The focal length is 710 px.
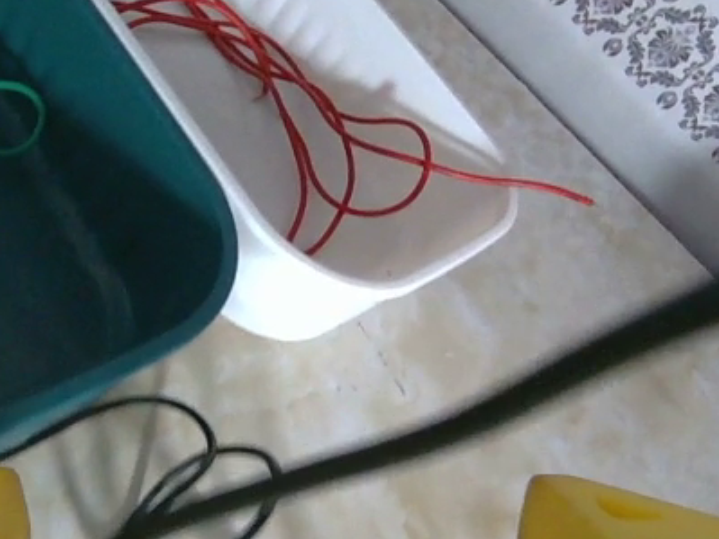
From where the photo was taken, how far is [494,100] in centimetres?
52.3

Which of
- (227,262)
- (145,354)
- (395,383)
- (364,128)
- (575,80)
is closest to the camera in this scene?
(145,354)

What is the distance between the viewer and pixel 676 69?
0.575 meters

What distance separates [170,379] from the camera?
25.5cm

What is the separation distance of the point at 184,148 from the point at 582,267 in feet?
1.004

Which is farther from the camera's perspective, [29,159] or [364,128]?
[364,128]

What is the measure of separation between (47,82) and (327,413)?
0.559 ft

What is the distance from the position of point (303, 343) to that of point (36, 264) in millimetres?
113

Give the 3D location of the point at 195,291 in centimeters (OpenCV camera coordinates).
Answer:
(-5.1, 0.7, 21.6)

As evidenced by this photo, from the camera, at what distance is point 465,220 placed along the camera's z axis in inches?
13.17

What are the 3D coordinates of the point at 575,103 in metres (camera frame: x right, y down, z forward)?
(0.181, -0.141, 0.623)

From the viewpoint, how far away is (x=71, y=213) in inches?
10.19

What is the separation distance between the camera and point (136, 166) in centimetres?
24.1

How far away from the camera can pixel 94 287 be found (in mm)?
251

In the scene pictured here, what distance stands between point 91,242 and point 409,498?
0.160 m

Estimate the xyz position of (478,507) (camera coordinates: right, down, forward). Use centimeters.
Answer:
(4.9, 9.9, 30.6)

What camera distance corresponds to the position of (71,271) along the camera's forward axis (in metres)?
0.250

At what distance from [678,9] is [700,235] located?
0.183 m

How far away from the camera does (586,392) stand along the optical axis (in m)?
0.392

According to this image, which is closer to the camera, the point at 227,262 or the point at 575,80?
the point at 227,262

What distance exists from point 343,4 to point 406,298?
156mm

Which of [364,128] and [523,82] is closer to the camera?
[364,128]

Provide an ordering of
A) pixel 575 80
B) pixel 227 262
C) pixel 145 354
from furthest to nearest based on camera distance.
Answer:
pixel 575 80 → pixel 227 262 → pixel 145 354
